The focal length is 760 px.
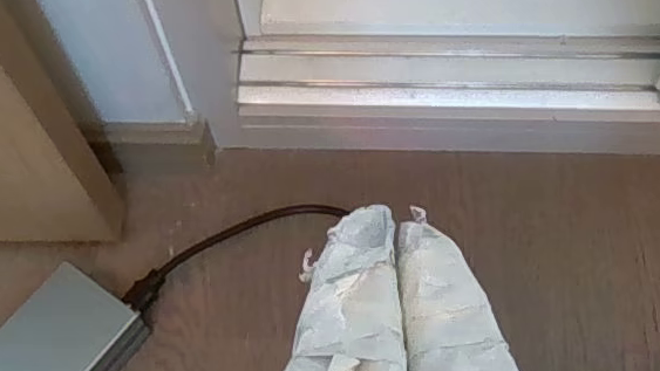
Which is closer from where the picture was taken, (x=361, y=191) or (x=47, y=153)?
(x=47, y=153)

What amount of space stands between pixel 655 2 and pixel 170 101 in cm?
52.9

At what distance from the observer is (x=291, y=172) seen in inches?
33.48

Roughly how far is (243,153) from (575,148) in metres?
0.363

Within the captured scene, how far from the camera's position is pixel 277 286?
0.781 metres

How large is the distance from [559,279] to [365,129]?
10.09 inches

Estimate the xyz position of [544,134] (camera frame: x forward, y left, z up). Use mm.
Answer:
(831, -228, 53)

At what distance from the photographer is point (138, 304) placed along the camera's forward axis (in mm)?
759

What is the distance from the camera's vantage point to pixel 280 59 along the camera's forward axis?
844 mm

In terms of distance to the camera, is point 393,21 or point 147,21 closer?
point 147,21

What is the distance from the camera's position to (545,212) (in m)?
0.814

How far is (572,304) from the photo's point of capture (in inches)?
29.94

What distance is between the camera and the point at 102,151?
829mm

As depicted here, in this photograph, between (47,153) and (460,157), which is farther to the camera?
(460,157)

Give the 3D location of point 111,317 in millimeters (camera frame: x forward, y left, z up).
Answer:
(712, 206, -125)

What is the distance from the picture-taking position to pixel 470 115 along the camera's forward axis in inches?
32.03

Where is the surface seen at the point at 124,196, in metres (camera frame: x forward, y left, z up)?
(0.841, 0.225, -0.013)

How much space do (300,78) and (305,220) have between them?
5.89 inches

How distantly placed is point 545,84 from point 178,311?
1.455ft

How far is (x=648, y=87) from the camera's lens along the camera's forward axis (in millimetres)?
803

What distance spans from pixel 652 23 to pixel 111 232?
1.998ft
